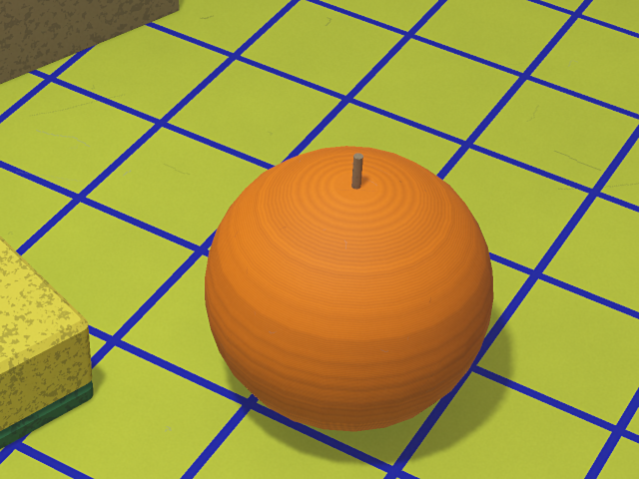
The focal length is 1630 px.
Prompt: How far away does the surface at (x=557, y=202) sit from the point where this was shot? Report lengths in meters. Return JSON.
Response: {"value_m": 0.540}

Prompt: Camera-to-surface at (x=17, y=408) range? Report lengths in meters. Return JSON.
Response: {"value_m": 0.445}

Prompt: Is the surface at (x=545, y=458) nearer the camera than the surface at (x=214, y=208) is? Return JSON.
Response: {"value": true}

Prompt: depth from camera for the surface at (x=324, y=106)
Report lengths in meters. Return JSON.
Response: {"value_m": 0.574}

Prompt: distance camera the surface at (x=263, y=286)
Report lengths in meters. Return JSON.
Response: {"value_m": 0.420}

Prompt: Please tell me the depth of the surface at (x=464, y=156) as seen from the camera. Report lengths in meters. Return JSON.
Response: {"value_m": 0.557}

